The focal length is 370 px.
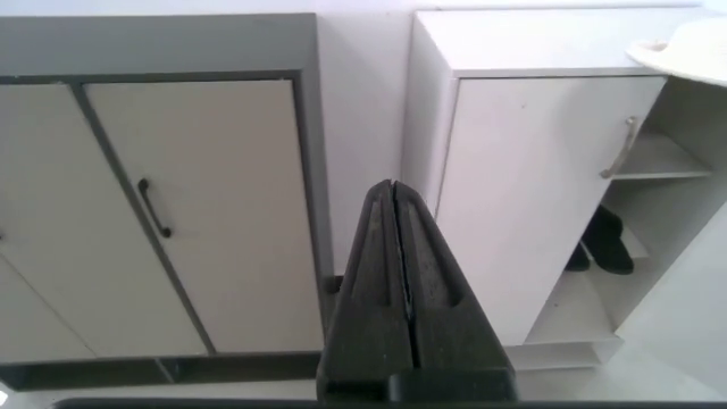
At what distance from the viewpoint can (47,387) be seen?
2.985 ft

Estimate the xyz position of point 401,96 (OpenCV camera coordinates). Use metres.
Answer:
(0.084, -0.223, 0.743)

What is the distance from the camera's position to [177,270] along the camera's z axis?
0.628 m

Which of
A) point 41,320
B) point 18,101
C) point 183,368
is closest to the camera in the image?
point 18,101

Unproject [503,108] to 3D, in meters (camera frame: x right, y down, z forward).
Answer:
(0.176, -0.122, 0.456)

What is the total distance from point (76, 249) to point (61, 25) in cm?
34.2

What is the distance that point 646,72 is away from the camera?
0.436 metres

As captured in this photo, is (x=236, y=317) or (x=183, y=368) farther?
(x=183, y=368)

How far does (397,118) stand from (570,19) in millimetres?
337

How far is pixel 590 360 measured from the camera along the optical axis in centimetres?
97.4

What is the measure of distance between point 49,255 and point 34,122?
0.256 metres

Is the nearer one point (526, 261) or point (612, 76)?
point (612, 76)

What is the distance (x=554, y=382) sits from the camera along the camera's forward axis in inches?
37.15

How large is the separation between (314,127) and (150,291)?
1.357 feet

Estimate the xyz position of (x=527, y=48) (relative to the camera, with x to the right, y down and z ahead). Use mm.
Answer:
(216, -205, 479)

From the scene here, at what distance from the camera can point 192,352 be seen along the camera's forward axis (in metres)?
0.802

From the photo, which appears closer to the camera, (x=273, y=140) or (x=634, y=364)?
(x=273, y=140)

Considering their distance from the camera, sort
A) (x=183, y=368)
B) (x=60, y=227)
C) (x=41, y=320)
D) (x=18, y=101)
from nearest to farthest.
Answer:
(x=18, y=101) → (x=60, y=227) → (x=41, y=320) → (x=183, y=368)

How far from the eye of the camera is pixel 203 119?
1.474 ft

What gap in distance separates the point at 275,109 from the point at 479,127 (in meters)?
0.253

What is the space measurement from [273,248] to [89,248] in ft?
0.947

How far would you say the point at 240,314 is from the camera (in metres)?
0.714

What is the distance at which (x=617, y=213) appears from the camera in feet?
2.841
